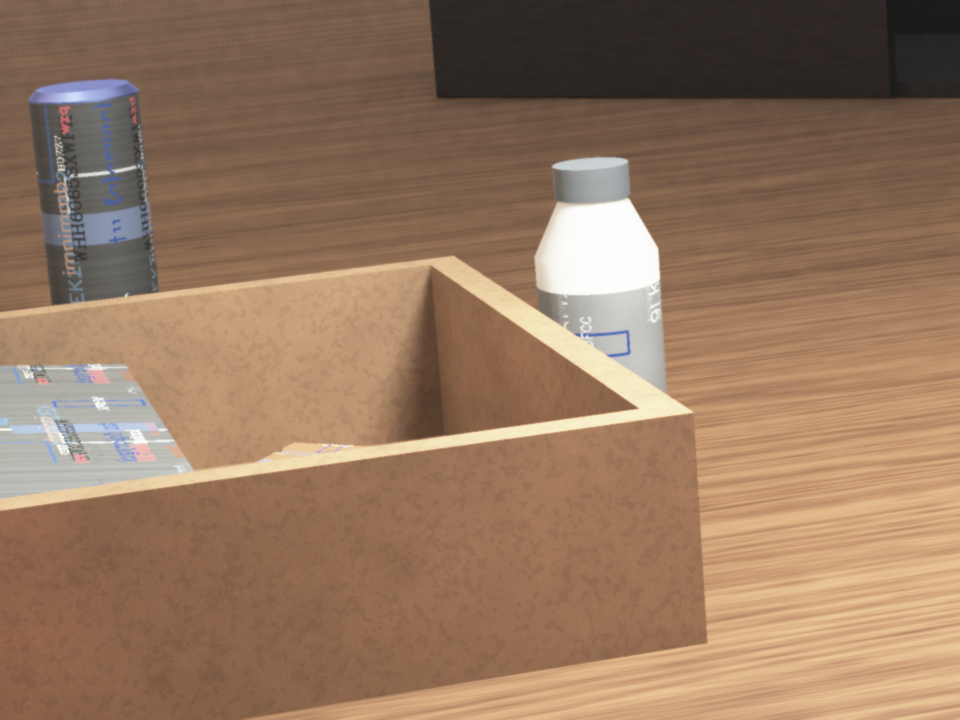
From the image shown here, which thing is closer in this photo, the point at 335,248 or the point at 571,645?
the point at 571,645

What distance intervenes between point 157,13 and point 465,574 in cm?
245.4

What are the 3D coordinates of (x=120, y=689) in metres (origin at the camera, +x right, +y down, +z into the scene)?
(-0.107, 0.098, 0.788)

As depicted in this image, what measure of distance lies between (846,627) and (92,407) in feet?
0.95

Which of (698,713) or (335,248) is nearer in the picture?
(698,713)

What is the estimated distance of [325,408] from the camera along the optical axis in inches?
42.79

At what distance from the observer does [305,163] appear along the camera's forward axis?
6.233 feet

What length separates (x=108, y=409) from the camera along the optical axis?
95.4cm

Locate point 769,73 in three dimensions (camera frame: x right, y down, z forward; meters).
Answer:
(0.221, -0.219, 2.026)

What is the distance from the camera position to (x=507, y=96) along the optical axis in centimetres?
215.0

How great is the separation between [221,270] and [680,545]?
733mm

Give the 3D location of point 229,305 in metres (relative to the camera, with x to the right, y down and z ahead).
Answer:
(-0.101, -0.022, 1.068)

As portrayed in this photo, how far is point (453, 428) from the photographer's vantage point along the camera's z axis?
1.08 m

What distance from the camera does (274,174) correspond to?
1.86m

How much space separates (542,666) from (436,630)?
37mm

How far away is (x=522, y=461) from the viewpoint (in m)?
0.81

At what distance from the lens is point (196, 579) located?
2.583 ft

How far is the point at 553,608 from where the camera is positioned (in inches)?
32.23

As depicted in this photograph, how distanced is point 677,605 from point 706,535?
12.0 centimetres

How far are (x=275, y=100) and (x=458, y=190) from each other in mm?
573

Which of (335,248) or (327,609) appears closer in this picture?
(327,609)
